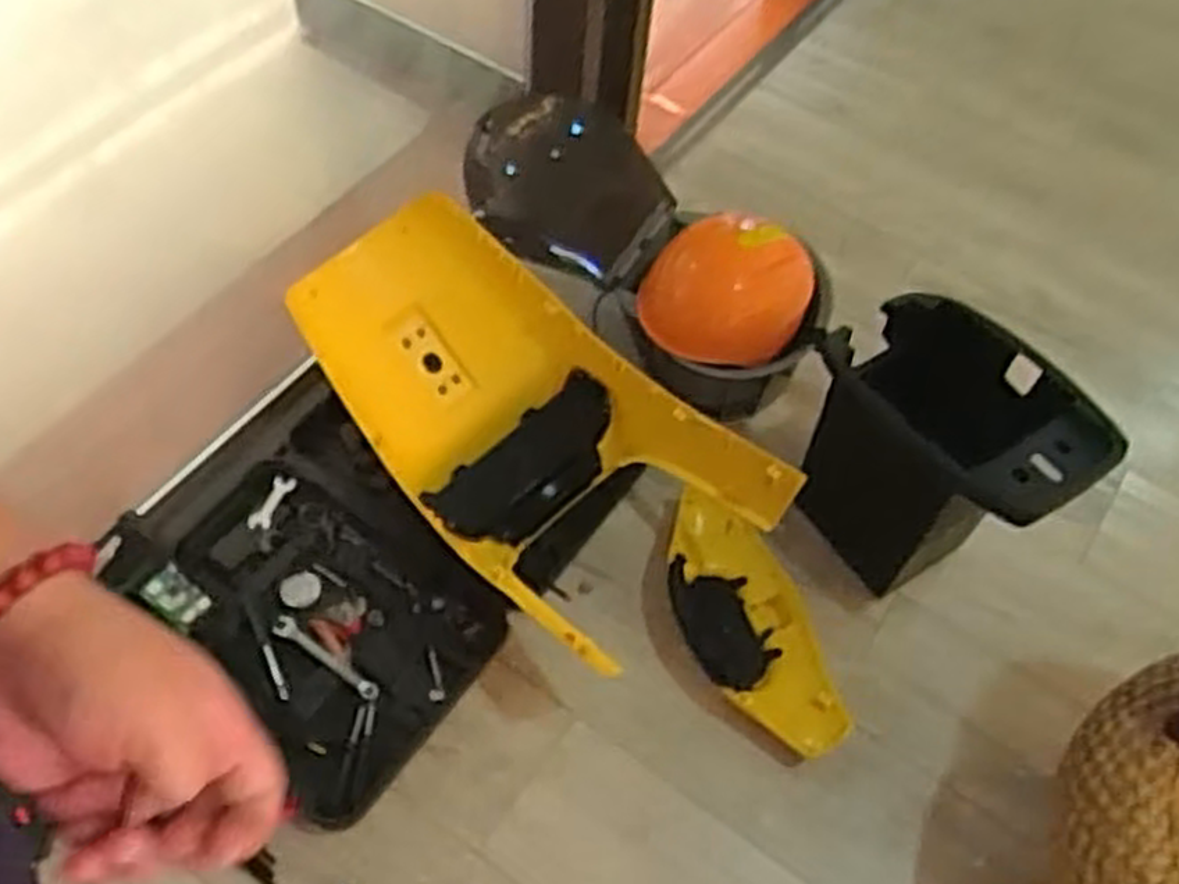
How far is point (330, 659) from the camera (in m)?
1.36
